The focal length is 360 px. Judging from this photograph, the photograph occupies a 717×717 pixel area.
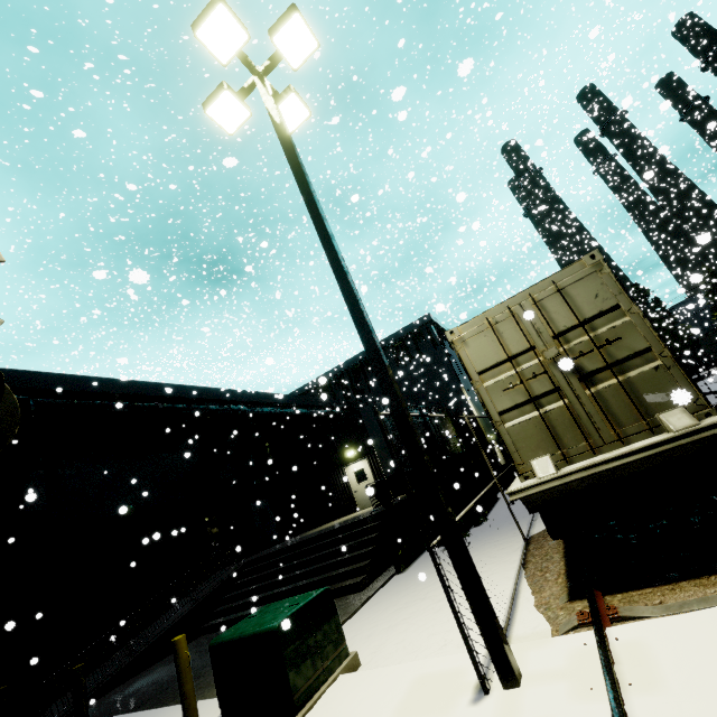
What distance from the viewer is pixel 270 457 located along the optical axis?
22.7m

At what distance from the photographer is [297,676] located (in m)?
4.62

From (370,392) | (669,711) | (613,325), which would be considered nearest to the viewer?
(669,711)

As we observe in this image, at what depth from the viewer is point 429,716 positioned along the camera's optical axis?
349 cm

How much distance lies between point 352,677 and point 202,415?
15804mm

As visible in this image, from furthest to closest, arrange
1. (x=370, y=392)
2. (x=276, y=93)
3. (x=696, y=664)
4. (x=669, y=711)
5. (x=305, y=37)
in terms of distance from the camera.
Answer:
(x=370, y=392)
(x=276, y=93)
(x=305, y=37)
(x=696, y=664)
(x=669, y=711)

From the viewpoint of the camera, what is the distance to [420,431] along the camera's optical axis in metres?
24.7

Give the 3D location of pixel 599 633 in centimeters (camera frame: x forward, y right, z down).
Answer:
(349, 235, 268)

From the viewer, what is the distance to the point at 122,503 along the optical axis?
1494 cm

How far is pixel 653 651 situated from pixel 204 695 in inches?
288

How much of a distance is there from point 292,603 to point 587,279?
6.67 metres

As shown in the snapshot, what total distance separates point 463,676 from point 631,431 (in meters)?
3.68

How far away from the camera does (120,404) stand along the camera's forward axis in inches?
266

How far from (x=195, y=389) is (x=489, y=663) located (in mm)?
18893

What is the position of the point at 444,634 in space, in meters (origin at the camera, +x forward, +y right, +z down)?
(5.41, 1.29, 4.17)

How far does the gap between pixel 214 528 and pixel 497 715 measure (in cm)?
1770

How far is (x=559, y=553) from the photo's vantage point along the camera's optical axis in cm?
647

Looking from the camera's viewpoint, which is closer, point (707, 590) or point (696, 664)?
point (696, 664)

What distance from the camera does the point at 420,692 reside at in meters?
3.92

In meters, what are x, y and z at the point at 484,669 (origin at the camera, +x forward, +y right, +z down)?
(3.88, 1.36, 3.36)

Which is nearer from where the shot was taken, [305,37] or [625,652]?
[625,652]

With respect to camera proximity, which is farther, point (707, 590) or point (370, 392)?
point (370, 392)

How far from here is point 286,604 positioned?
5.61 meters
